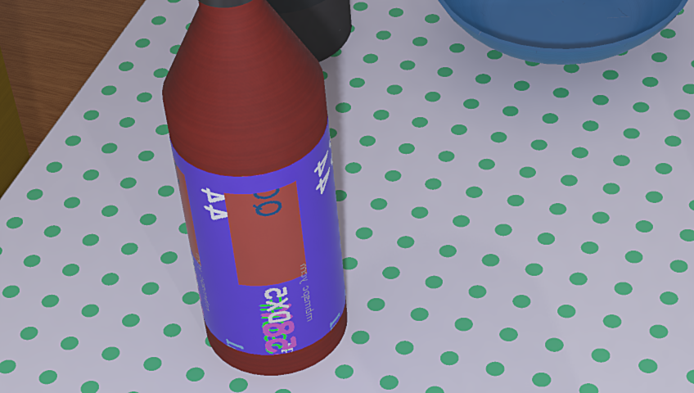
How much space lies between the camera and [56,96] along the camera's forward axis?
6.595 ft

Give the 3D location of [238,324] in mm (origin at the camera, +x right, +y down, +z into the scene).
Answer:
(-49, 58, 757)

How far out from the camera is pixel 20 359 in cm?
79.6

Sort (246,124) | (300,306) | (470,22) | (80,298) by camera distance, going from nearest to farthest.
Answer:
(246,124) < (300,306) < (80,298) < (470,22)

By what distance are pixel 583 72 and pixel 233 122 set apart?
308 mm

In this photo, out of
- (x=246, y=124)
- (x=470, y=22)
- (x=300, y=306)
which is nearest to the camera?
(x=246, y=124)

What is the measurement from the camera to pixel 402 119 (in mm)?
904

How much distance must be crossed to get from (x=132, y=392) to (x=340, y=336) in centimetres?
10.1

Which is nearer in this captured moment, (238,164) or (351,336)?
(238,164)

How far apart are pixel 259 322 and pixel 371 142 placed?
17.3 centimetres

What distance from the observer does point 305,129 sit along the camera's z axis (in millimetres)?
689

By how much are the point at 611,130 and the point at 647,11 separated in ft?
0.309

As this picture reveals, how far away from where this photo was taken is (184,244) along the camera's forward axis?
33.28 inches

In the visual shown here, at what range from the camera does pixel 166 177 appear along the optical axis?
883 millimetres

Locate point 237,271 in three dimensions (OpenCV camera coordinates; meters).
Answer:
(-0.048, 0.033, 0.731)

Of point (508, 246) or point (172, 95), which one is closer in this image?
point (172, 95)

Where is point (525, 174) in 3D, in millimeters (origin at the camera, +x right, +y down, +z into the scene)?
(93, -11, 866)

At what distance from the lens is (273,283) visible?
73.5cm

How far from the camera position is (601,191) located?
85.2 centimetres

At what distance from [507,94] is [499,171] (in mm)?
62

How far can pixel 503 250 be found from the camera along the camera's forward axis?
827mm

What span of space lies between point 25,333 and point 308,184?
18.6cm
